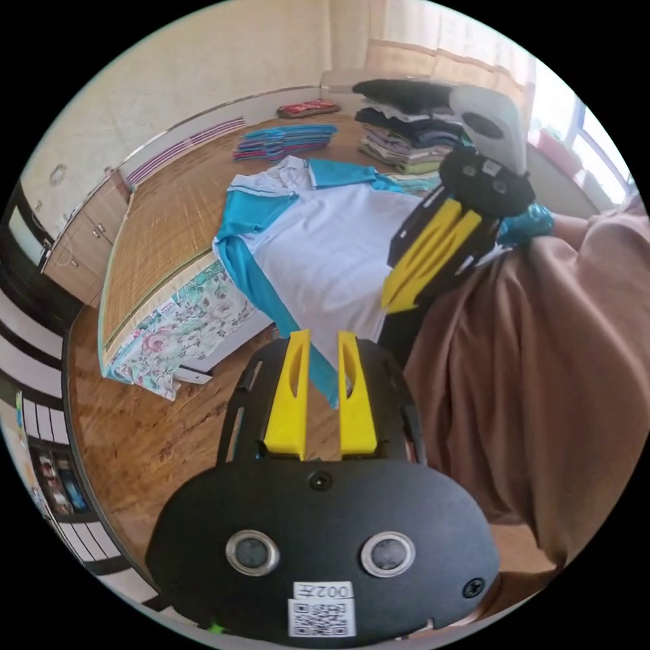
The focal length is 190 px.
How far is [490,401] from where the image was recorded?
116mm

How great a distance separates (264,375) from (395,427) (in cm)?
6.2

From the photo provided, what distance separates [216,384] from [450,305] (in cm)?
102.0

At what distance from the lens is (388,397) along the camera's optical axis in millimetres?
76

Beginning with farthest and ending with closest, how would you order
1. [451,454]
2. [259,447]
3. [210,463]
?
[210,463] → [451,454] → [259,447]

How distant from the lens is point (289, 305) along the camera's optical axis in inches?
11.64

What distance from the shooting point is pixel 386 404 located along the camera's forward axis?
0.074m

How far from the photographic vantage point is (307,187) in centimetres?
47.7

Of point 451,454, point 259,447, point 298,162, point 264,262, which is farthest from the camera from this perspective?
point 298,162

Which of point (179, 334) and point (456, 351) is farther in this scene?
point (179, 334)

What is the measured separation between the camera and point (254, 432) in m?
0.063

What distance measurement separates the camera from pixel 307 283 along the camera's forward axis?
0.287m

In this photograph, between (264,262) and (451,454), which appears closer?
(451,454)

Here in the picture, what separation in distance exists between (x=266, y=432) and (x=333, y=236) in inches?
15.43

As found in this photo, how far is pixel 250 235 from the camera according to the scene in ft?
1.292

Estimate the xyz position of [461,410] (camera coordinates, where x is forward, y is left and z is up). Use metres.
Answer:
(0.136, -0.117, -0.070)

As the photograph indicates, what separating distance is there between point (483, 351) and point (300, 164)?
0.778 m

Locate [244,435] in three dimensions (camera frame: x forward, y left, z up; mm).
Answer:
(62, 32, -39)

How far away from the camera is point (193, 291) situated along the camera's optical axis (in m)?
0.417

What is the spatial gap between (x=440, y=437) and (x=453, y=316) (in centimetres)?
11.8

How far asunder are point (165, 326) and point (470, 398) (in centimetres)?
64.4

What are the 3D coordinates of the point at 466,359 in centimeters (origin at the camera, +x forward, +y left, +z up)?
(14.6, -12.6, -2.7)

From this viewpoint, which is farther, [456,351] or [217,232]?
[217,232]
